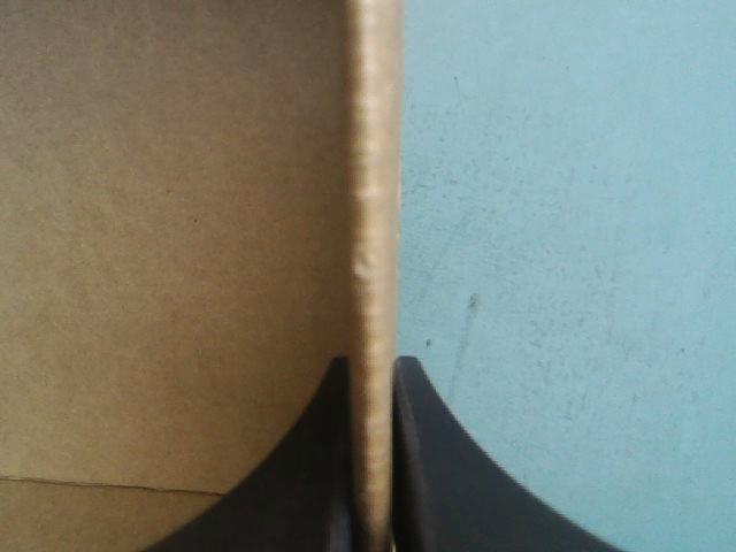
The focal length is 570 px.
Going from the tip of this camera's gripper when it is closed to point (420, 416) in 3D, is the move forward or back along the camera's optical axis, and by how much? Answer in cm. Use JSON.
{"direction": "back", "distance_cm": 3.0}

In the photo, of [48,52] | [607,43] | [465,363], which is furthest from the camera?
[607,43]

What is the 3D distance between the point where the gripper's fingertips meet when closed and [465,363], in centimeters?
23.1

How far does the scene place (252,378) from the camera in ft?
0.572

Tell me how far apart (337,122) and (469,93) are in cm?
23.7

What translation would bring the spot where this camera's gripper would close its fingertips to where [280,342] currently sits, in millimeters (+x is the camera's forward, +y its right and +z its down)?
(49, -28, -4)

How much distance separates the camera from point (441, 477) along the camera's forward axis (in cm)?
7.6

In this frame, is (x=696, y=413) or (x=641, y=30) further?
(x=641, y=30)

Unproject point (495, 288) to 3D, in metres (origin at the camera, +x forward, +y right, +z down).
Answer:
(0.352, 0.079, 0.024)

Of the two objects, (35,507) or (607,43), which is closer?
(35,507)

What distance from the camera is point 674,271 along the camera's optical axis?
36.2 cm

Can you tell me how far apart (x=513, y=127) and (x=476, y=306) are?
0.393 ft

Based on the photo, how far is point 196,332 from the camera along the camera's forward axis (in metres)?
0.173

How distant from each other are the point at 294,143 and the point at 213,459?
0.103m

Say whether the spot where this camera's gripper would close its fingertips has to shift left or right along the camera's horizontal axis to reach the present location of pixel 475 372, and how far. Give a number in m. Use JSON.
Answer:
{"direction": "right", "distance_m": 0.064}

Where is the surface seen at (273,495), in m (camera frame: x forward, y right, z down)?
(0.071, -0.012, 0.030)

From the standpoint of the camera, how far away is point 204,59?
0.157m

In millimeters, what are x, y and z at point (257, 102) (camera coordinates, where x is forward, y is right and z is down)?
(159, -31, -41)

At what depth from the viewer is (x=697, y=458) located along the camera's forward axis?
344mm

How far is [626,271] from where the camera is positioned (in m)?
0.359

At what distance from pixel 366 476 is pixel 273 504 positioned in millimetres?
26

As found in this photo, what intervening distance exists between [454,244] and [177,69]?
0.229 metres

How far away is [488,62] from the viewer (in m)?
0.377

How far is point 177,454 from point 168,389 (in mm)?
22

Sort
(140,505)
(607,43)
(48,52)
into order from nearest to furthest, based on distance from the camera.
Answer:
1. (48,52)
2. (140,505)
3. (607,43)

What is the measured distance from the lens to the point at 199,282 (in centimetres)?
16.9

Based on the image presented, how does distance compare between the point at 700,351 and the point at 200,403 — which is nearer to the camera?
the point at 200,403
